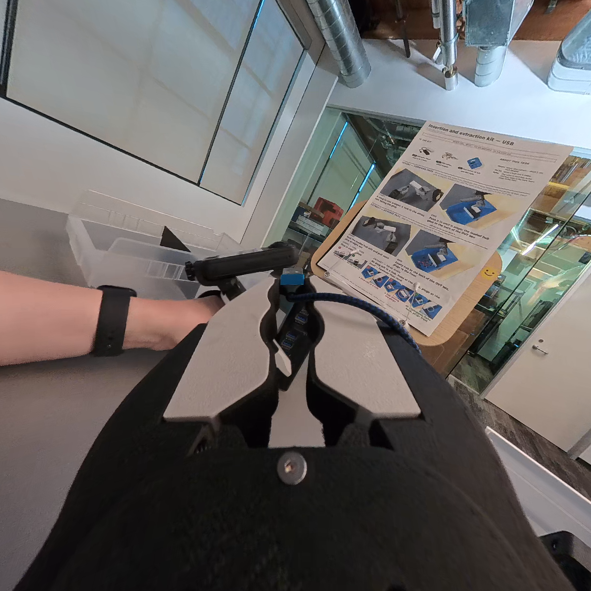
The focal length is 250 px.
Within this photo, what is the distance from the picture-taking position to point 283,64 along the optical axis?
9.746 ft

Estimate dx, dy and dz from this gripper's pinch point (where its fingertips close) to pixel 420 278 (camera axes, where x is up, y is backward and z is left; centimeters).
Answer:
(2.8, -35.6, -25.3)

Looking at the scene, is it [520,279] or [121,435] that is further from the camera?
[520,279]

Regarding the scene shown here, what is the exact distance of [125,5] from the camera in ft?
6.218

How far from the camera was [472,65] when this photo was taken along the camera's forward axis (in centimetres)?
237.6

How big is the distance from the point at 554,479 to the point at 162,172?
10.608ft

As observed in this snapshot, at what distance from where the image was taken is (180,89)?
239.0 cm

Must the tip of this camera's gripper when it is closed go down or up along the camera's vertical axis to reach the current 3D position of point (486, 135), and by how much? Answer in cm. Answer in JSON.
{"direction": "up", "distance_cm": 33.1}

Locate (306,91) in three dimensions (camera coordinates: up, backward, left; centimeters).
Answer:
(267.7, -325.5, -14.3)

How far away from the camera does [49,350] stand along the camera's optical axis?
0.710 feet

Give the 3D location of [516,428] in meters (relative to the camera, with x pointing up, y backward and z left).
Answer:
(-1.529, -2.854, -2.539)

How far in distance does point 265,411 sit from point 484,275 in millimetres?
535

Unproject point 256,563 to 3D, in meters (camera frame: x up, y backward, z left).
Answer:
(-0.042, -0.039, 0.006)

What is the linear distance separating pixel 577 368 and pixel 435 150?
391.6 centimetres

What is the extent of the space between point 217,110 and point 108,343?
10.852 feet

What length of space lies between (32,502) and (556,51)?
3685mm

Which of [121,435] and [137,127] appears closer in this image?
[121,435]

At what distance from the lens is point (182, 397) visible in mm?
68

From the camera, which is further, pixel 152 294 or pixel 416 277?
pixel 416 277

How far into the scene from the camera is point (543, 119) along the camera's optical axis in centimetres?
208.2

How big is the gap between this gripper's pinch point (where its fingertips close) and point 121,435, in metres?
0.103

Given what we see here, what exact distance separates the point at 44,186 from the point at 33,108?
1.777 ft

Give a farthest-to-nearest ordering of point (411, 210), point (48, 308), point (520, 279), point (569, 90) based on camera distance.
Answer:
1. point (520, 279)
2. point (569, 90)
3. point (411, 210)
4. point (48, 308)

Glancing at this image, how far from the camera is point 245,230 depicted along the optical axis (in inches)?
149.10

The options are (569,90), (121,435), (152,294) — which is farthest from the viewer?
(569,90)

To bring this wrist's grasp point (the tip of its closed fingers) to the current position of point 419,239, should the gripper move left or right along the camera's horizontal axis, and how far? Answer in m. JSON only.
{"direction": "right", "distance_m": 0.264}

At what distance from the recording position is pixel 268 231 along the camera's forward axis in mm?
3592
